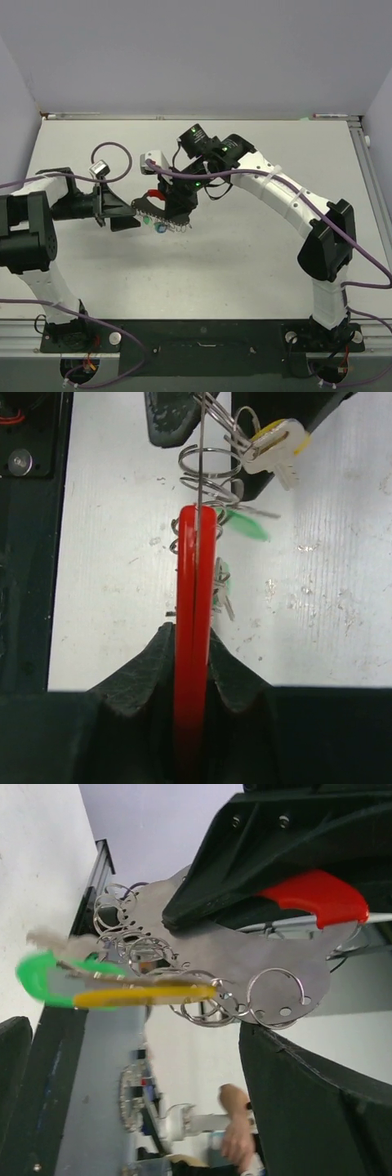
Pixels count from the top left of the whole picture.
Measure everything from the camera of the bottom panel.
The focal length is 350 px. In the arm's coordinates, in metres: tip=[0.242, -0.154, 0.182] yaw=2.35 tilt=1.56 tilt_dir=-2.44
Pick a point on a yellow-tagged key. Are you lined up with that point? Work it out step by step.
Yellow-tagged key: at (144, 996)
Spot straight below the gripper: (133, 1024)
Error right in the picture: about -0.006 m, after correcting for the viewing angle (in raw pixels, the point is right of the landing spot)
Error up in the picture: about 0.009 m
Picture right, in the arm's axes = (cos(yaw), sin(yaw)) = (cos(2.35), sin(2.35)) = (-0.703, 0.711)
Picture up, in the arm's axes = (-sin(yaw), cos(yaw)) = (-0.711, -0.703)
Move = error right * picture right + error up * picture up = -0.006 * (-0.703, 0.711) + 0.009 * (-0.711, -0.703) = (-0.002, -0.011) m
Target = tip + move = (0.242, -0.154) + (-0.002, -0.011) = (0.240, -0.165) m
Length of the move = sqrt((-0.002)^2 + (-0.011)^2) = 0.011 m
Lined up (within 0.02 m)? 0.011 < 0.02, so yes
